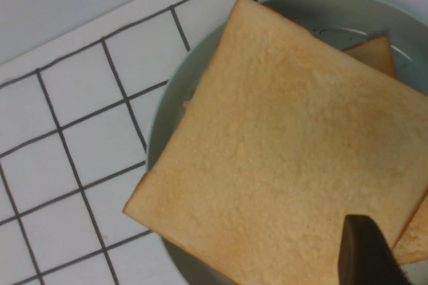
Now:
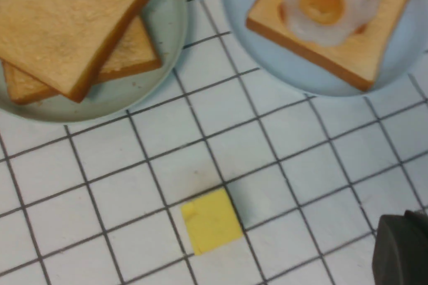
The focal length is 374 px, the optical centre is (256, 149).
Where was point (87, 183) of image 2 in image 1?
out of view
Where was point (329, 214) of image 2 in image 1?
out of view
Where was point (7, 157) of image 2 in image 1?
out of view
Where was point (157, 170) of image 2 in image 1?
out of view
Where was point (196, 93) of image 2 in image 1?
out of view
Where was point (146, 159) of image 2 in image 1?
out of view
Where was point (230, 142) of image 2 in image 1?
out of view
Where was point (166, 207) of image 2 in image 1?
out of view
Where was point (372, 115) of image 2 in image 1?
out of view
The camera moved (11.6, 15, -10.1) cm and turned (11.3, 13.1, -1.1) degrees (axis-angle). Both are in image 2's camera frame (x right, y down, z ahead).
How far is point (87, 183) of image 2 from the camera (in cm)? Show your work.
Same point in image 1: out of view, so can't triangulate
Estimated depth ~ 29.0 cm
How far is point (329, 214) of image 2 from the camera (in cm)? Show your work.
Same point in image 1: out of view, so can't triangulate
Estimated depth ~ 30.3 cm
